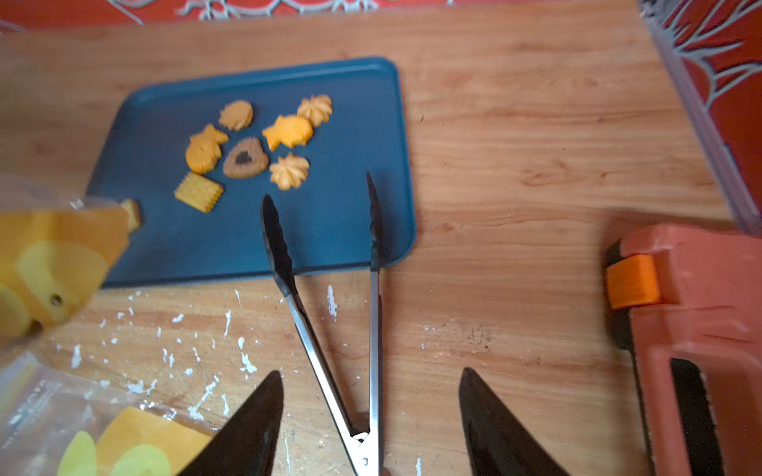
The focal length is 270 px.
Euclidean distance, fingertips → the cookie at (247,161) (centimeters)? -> 28.7cm
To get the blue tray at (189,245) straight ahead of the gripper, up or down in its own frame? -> Down
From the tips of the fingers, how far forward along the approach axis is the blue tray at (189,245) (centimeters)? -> 18.7cm
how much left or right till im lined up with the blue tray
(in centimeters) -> Left 20.0cm
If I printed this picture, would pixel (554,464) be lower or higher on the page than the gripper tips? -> Lower
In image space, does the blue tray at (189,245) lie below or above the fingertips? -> Above
